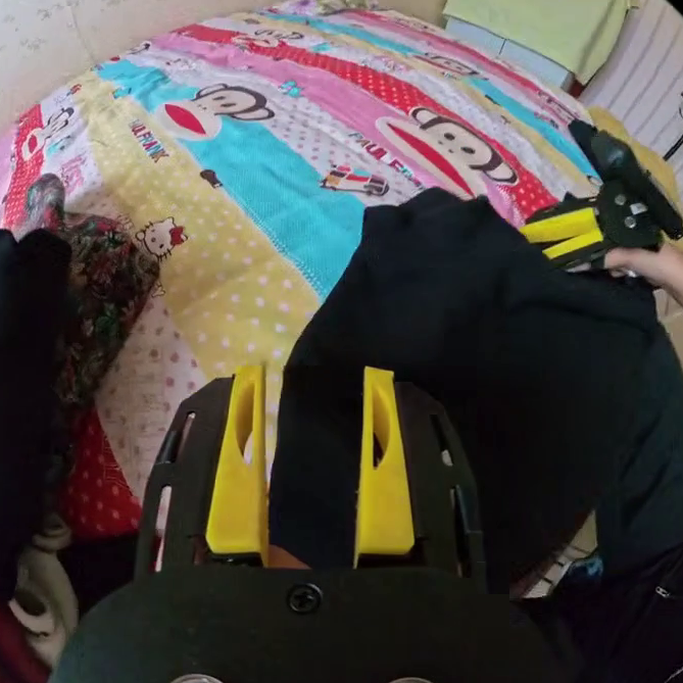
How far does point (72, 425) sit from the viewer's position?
0.179m

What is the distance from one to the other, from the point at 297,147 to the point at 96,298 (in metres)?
0.315

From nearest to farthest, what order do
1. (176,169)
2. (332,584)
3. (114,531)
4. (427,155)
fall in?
1. (332,584)
2. (114,531)
3. (176,169)
4. (427,155)

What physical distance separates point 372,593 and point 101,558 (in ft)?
0.925

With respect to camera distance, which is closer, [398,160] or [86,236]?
[86,236]

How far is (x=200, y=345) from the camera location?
23.1cm

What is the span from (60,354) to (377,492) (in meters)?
0.260

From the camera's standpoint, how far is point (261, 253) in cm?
27.1

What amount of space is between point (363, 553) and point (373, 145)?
468 mm

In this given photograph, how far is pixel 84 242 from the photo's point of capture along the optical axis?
0.187m

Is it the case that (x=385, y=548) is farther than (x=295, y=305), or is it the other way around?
(x=295, y=305)

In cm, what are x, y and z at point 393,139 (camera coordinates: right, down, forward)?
(8.4, -31.0, 38.5)

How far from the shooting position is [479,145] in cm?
40.1

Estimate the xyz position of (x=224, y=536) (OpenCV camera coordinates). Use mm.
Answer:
(-27, 46, 55)

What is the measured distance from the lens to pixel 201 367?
22.4cm

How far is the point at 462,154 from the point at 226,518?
52.2 centimetres

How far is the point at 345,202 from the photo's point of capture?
315 mm

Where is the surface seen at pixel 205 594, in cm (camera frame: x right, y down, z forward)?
(-2.6, 4.8, 3.8)

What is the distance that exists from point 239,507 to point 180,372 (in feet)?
0.638

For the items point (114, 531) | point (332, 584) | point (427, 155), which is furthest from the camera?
point (427, 155)

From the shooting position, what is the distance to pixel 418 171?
0.363 meters

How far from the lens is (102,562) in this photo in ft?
0.491

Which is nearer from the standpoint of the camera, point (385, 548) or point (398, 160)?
point (385, 548)
